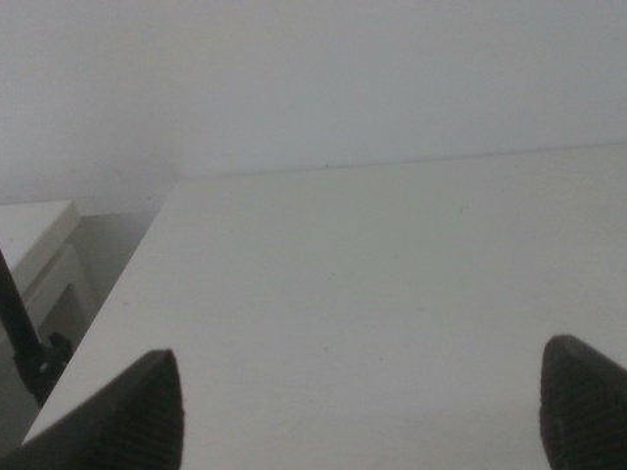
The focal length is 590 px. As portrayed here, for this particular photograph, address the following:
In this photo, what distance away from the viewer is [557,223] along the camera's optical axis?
473 mm

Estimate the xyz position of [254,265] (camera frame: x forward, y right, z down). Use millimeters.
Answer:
(477, -47, 25)

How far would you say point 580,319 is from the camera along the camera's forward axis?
36.6 cm

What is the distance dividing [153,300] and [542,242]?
30.2 centimetres

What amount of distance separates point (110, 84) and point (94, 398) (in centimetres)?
55.5

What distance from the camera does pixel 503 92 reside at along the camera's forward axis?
572 mm

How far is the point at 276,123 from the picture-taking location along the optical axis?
1.980ft

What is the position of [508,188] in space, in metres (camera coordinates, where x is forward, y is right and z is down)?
(0.541, 0.182, -0.043)

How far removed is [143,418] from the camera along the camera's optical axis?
0.325 feet

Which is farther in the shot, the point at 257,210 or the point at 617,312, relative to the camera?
the point at 257,210

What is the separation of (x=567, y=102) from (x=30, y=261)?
1.715 feet

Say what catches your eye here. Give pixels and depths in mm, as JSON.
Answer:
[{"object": "white cabinet", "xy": [32, 238], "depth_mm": 559}]

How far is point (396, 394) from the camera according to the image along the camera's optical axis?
0.333 m

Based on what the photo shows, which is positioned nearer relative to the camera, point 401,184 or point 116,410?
point 116,410

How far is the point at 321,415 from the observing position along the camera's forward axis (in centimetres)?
32.7

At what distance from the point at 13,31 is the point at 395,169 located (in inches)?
15.24

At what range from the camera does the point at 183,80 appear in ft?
1.936

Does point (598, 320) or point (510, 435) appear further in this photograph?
point (598, 320)
